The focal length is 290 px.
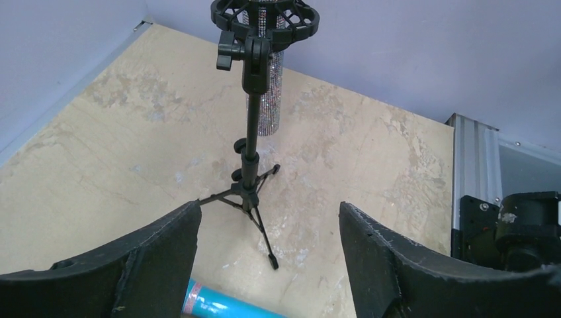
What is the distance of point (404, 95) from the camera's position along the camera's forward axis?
24.20 inches

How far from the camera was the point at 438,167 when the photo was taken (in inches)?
21.31

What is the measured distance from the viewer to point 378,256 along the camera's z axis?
0.293 feet

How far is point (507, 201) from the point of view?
38.0cm

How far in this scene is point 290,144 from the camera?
0.52 m

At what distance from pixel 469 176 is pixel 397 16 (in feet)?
1.06

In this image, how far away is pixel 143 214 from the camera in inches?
16.57

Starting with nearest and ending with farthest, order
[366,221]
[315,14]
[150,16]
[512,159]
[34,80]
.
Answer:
[366,221], [315,14], [34,80], [512,159], [150,16]

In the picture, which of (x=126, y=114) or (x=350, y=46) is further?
(x=350, y=46)

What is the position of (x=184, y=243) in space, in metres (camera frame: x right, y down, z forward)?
(-0.043, 0.035, 0.122)

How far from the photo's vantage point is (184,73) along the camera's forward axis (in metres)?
0.57

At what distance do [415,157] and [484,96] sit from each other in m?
0.19

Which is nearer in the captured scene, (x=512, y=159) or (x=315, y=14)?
(x=315, y=14)

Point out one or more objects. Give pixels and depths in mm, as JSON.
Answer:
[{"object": "stand", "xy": [251, 165], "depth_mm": 313}]

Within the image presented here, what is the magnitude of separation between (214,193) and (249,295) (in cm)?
16.2

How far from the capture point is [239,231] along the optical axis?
42.7cm

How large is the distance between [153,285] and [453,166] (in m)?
0.59

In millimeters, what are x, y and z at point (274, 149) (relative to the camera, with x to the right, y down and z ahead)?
(-18, -22, 511)
